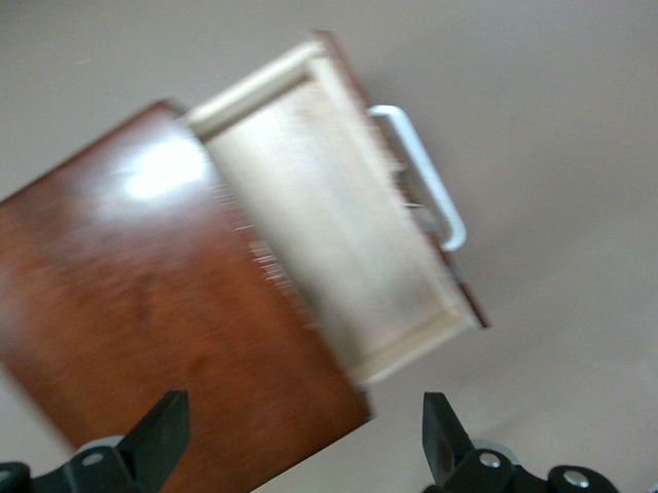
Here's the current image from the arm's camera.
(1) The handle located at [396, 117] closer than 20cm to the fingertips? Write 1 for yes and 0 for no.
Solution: 0
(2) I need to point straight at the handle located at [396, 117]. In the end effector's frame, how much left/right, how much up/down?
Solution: right by 7.5cm, up by 17.6cm
